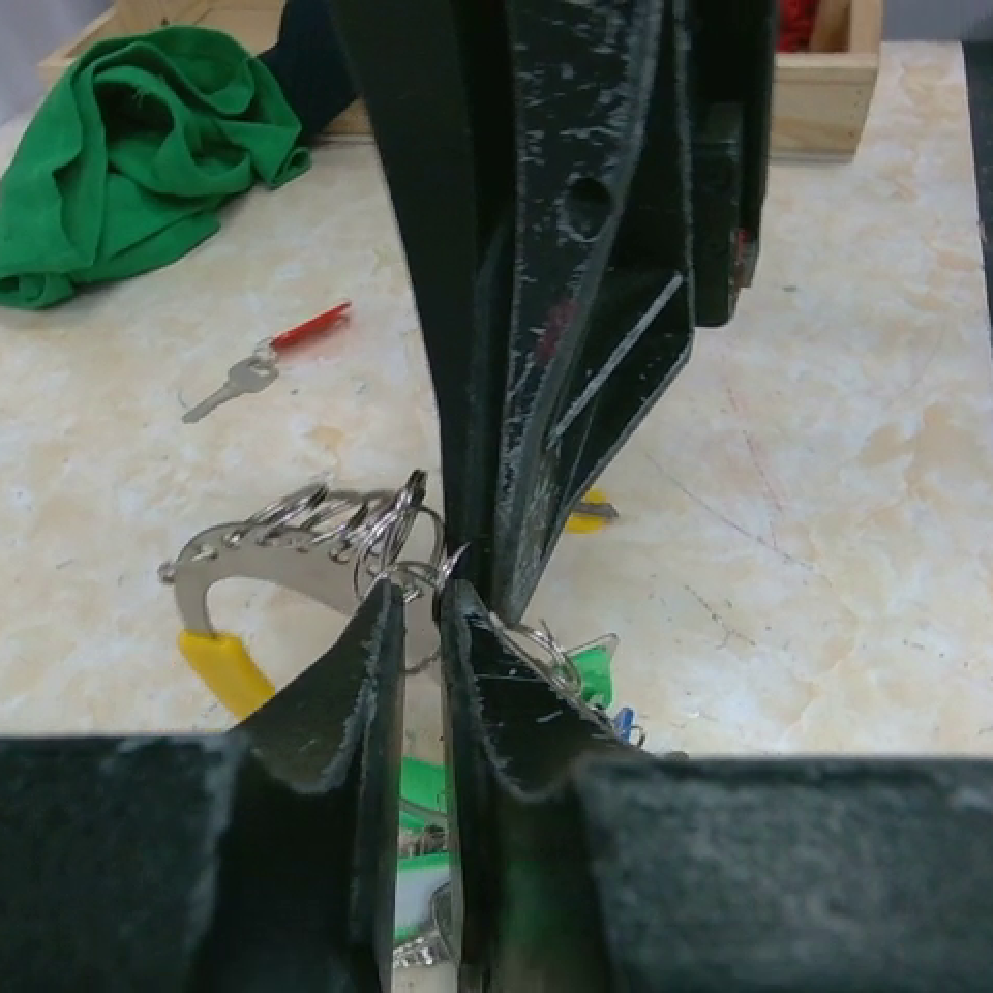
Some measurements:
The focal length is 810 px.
[INFO] sideways alignment to the green cloth at pixel (166, 123): 14.9 cm left
[INFO] remaining fingertip advance to the red-tagged key at pixel (336, 315): 26.4 cm
[INFO] sideways alignment to the red-tagged key at pixel (336, 315): 4.7 cm left
